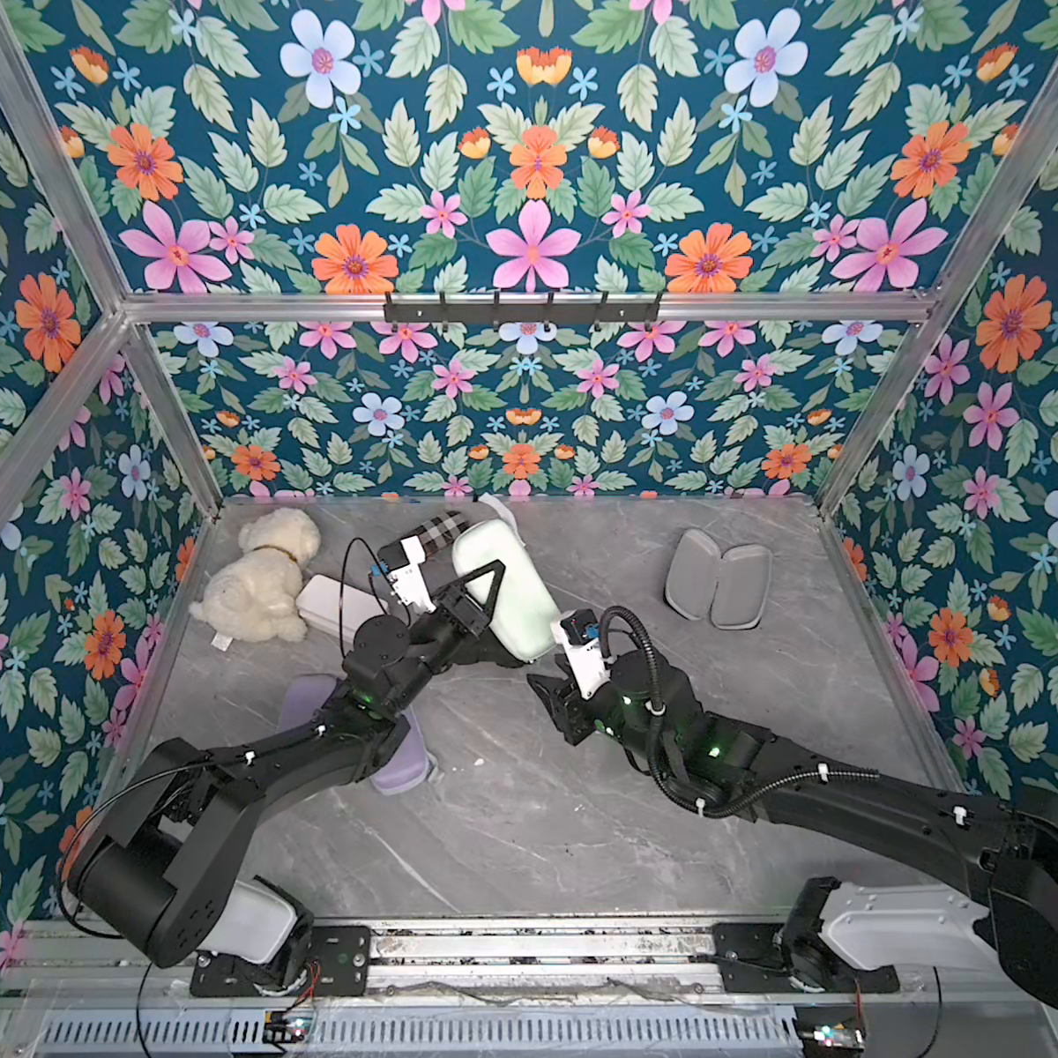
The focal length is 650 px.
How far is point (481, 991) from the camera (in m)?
0.741
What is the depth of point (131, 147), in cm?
80.0
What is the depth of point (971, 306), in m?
0.911
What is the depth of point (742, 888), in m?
0.805
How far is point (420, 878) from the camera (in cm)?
81.7
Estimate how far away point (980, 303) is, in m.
0.895
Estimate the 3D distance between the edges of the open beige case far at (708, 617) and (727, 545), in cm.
15.0
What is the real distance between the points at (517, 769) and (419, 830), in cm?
15.6
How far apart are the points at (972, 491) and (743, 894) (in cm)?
63.9
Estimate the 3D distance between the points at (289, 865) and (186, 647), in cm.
39.9
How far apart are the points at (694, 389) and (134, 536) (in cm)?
94.8
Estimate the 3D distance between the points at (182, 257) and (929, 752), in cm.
130.1
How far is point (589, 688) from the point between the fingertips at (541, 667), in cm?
10.4
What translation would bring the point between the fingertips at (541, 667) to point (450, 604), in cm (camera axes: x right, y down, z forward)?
-10.8, -8.5, -9.5
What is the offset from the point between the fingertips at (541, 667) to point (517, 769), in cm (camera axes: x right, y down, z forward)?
-2.6, 16.0, 10.8
